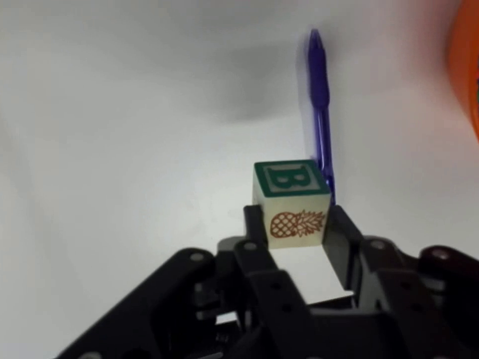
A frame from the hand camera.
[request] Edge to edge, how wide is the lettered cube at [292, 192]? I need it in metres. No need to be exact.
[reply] 0.03 metres
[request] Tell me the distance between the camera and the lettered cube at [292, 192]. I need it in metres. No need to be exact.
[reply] 0.16 metres
